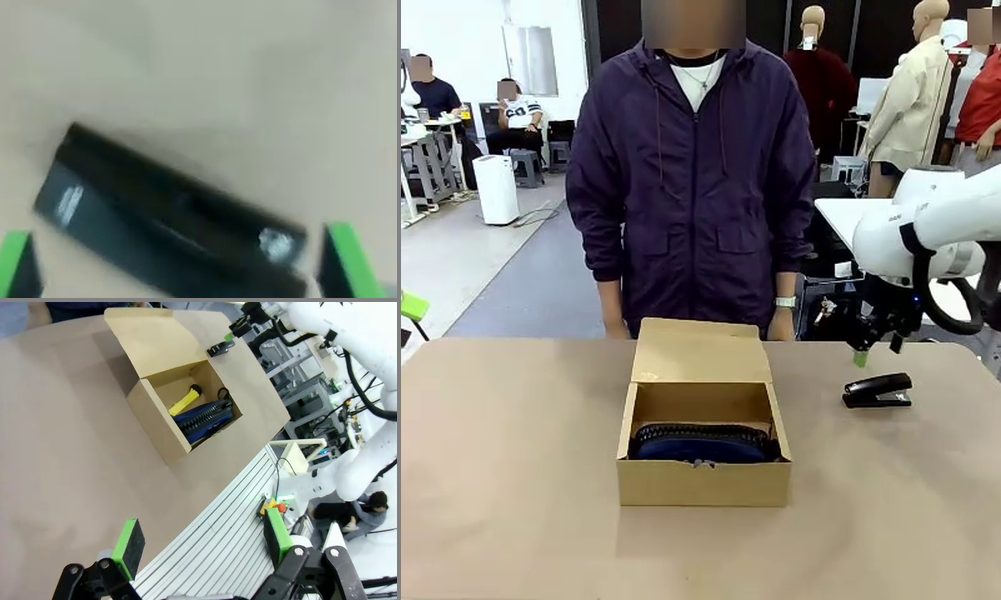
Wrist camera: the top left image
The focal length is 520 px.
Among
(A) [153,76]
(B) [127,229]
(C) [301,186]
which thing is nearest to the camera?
(B) [127,229]

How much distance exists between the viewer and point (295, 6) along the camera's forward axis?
203 millimetres

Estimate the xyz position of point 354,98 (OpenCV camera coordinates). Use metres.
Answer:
(0.067, -0.021, 0.218)

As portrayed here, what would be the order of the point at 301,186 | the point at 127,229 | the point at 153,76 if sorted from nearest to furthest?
1. the point at 127,229
2. the point at 153,76
3. the point at 301,186

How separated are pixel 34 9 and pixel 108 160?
0.069 metres

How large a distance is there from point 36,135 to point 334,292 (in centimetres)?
14.6

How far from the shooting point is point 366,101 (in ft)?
0.718

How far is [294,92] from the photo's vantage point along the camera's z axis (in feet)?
0.712

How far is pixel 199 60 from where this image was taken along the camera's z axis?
0.211 metres

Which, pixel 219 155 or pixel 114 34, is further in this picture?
pixel 219 155

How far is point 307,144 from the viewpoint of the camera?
226 millimetres

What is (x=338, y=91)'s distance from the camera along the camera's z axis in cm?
21.7

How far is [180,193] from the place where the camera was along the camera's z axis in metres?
0.224

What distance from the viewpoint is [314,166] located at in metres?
0.230

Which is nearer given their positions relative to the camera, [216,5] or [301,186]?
[216,5]

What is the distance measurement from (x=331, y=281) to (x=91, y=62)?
0.130m

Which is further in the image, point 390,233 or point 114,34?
point 390,233

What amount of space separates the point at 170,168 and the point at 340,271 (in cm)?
11.2

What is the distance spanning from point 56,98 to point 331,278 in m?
0.137

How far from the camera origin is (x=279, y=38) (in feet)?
0.683

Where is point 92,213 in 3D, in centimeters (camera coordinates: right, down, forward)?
(-3.9, 2.5, 19.2)

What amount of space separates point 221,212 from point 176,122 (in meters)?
0.044

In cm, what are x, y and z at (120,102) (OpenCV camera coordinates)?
(-3.3, -1.9, 21.8)
